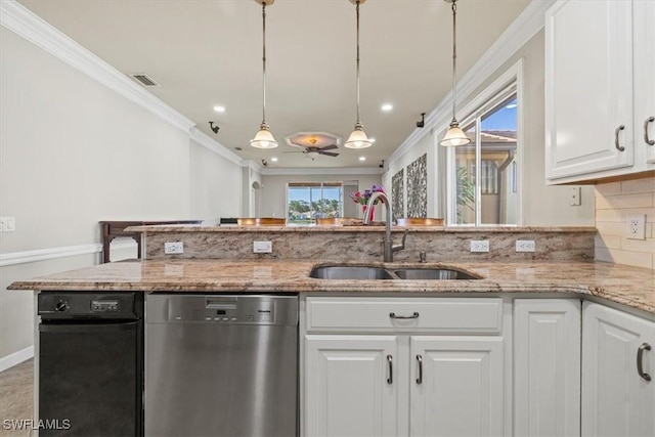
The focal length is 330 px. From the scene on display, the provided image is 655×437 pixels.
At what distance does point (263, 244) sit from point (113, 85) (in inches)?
117

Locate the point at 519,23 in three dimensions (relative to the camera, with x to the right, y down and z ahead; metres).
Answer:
(1.50, -1.53, 2.60)

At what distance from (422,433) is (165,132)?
4.84m

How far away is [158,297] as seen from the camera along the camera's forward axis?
1354 millimetres

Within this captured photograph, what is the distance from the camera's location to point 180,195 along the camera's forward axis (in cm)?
523

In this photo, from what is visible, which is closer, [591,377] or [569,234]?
[591,377]

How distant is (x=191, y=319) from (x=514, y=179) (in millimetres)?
2970

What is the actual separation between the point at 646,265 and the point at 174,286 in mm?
2196

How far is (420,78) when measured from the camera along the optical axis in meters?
3.69

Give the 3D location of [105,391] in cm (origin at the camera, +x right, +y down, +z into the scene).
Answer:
(-88, 69, 133)

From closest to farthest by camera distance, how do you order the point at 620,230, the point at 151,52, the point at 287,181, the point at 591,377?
1. the point at 591,377
2. the point at 620,230
3. the point at 151,52
4. the point at 287,181

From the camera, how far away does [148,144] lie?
434 cm

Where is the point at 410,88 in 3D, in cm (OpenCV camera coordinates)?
(100, -155, 398)

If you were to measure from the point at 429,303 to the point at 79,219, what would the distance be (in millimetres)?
3368

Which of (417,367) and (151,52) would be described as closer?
(417,367)

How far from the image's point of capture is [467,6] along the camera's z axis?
246 cm

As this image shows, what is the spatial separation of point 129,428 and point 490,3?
331cm

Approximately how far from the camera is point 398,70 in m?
3.49

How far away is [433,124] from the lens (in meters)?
4.91

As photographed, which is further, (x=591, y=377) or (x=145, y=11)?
(x=145, y=11)

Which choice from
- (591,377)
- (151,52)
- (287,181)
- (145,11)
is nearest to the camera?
(591,377)

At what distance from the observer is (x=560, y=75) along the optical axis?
1.70 metres

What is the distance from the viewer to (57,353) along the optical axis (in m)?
1.32
